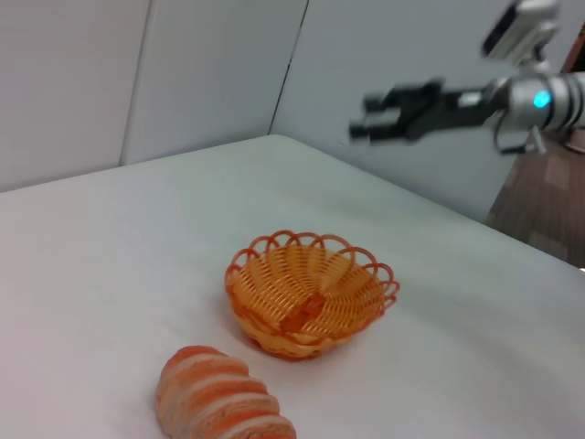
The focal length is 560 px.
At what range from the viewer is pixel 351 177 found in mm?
853

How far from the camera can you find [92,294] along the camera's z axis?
1.339 ft

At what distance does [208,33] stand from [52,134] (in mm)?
246

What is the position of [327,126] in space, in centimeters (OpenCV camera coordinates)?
(6.9, -15.9, 92.8)

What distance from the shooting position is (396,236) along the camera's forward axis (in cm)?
69.4

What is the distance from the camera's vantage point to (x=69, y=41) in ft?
1.625

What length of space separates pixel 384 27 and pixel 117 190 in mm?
497

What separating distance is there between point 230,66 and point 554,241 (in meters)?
2.044

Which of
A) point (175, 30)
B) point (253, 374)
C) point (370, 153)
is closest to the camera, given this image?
point (253, 374)

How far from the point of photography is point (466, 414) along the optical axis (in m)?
0.416

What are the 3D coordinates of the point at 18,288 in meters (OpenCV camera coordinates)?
(-0.185, 0.046, 0.389)

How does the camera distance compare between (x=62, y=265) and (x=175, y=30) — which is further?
(x=175, y=30)

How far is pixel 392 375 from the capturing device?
0.431 m

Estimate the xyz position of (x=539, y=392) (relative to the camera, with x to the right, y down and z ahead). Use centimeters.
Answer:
(21.3, 14.4, 47.4)

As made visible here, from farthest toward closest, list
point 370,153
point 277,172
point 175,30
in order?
1. point 370,153
2. point 277,172
3. point 175,30

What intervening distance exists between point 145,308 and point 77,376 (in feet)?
0.278

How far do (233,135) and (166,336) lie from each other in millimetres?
505

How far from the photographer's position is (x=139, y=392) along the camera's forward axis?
0.338 m

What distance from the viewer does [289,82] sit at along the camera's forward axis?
937mm

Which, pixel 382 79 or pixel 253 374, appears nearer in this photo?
pixel 253 374

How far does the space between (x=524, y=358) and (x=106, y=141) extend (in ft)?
1.534

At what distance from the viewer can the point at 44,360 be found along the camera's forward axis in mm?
338

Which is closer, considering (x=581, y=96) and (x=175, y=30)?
(x=581, y=96)
